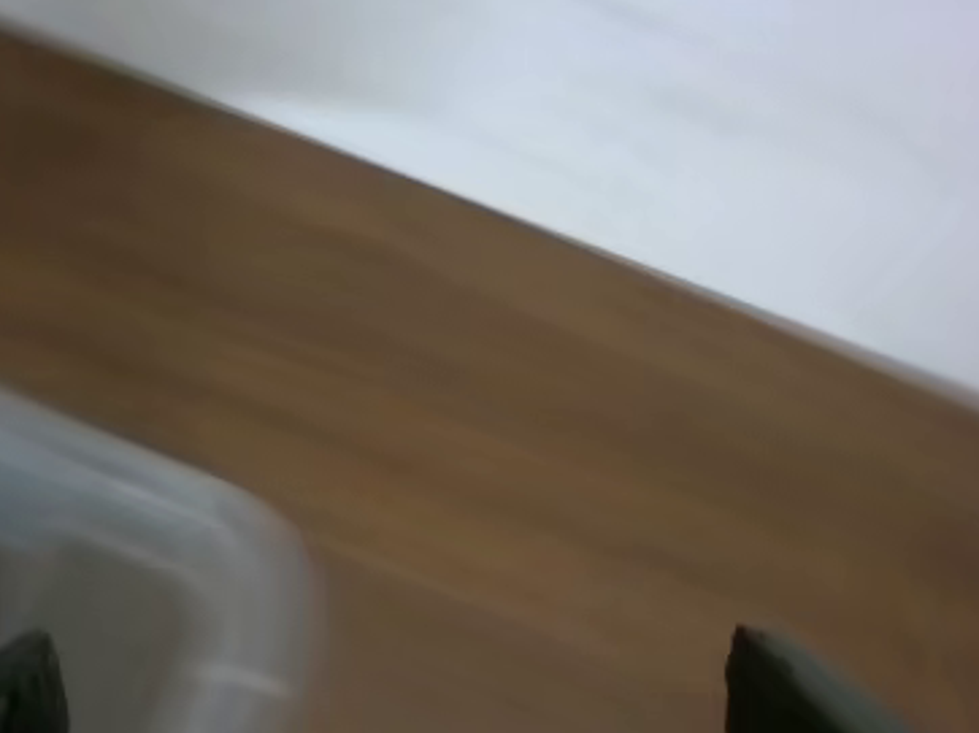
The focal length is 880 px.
How far is the container at (x=33, y=526) from my fingertips? -> 0.237 m
